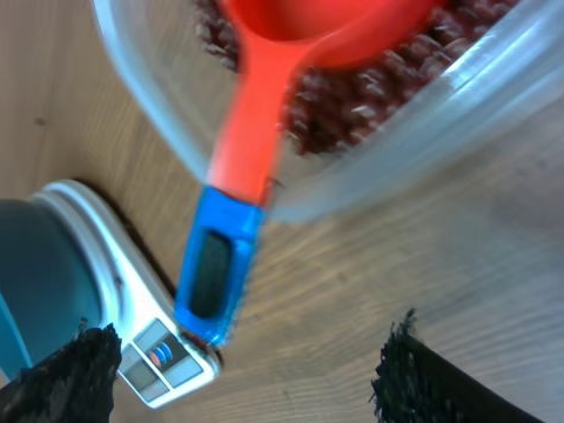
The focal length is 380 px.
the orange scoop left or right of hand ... Right
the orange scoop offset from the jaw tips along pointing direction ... 4.4 centimeters
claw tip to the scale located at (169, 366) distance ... 24.6 centimeters
